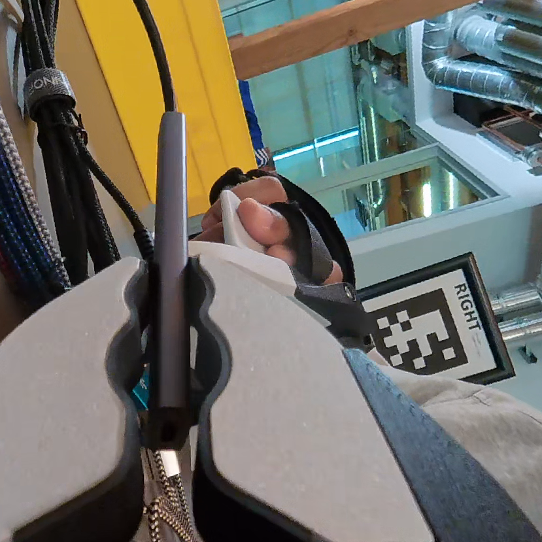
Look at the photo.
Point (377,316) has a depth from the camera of 1065 millimeters.
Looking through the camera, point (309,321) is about 104 millimeters away.
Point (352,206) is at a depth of 5217 millimeters.
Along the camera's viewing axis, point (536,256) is 3685 millimeters out.
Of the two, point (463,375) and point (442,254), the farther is point (442,254).
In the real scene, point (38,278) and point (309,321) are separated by 90 millimeters, point to point.
